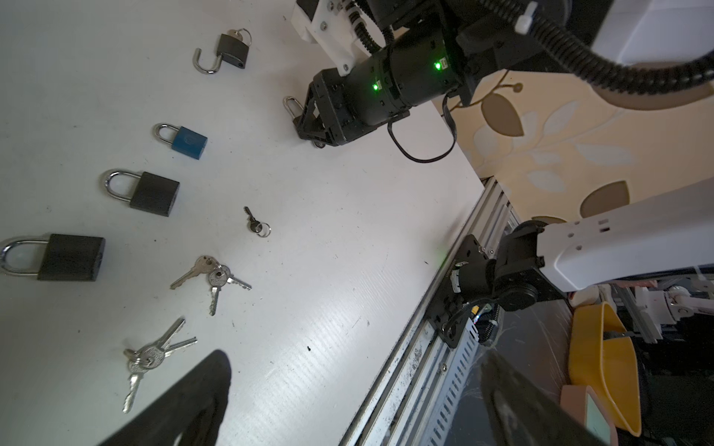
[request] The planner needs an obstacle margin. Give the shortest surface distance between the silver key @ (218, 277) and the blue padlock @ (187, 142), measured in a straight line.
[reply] approx. 4.1 inches
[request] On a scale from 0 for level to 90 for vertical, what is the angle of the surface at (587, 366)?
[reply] approx. 76°
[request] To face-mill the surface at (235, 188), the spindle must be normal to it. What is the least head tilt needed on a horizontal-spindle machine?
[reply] approx. 90°
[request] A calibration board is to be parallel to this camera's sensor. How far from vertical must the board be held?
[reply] approx. 53°
